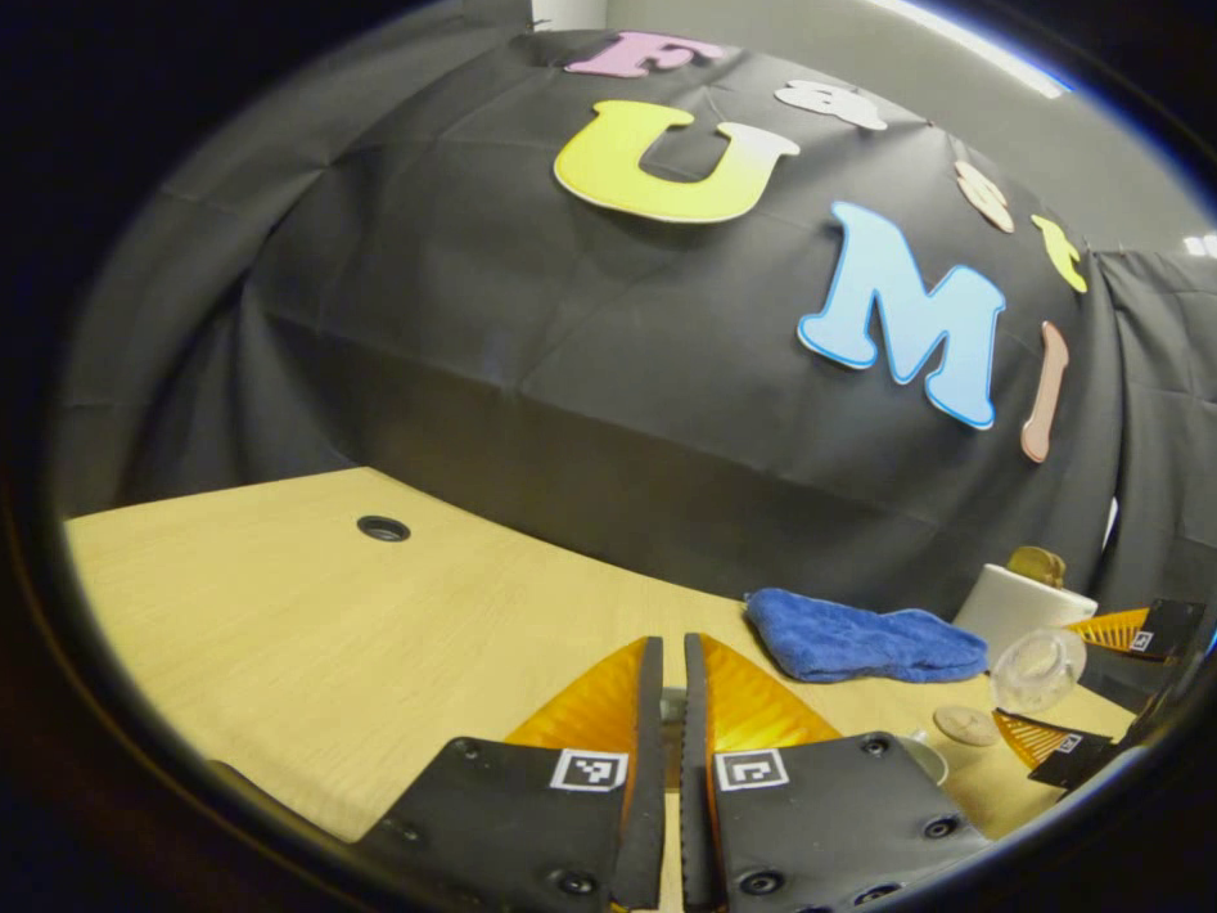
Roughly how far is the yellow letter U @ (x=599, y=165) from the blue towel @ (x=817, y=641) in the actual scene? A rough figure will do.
77 centimetres.
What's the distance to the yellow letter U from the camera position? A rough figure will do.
46 centimetres.
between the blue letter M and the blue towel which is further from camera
The blue letter M.
